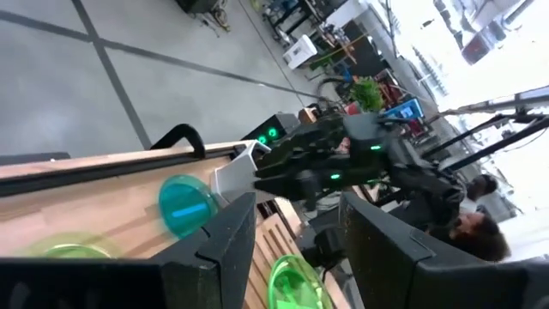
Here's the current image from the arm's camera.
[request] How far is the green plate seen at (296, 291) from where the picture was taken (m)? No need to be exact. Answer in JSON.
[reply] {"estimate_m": 0.44}
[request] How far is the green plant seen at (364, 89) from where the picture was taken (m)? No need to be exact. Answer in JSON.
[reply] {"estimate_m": 1.82}
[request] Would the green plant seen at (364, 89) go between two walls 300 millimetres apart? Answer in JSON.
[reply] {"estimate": true}
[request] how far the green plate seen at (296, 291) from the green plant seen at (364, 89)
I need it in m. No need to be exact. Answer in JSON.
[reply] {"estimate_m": 1.62}
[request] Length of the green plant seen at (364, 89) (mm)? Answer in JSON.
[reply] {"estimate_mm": 239}
